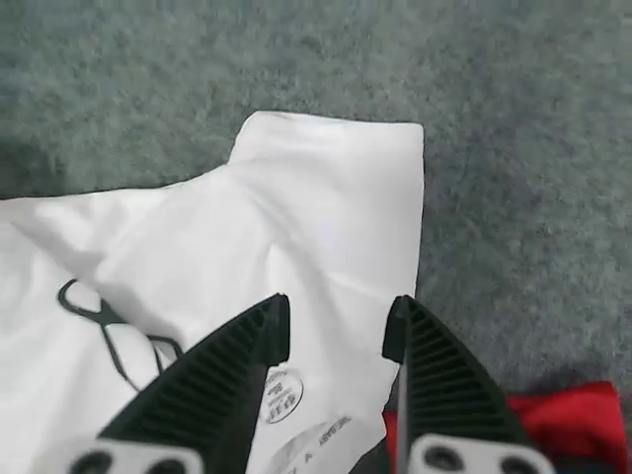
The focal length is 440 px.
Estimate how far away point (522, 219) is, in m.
0.27
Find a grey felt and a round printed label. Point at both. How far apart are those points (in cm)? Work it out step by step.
Grey felt: at (132, 93), depth ≈ 23.9 cm
Round printed label: at (281, 397), depth ≈ 25.1 cm
Gap across the image ≈ 18.5 cm
Depth gap = 25.1 - 23.9 = 1.2 cm
Distance = √(gap across the image² + depth gap²) = √(18.5² + 1.2²) = 18.5 cm
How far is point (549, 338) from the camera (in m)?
0.27
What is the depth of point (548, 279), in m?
0.27
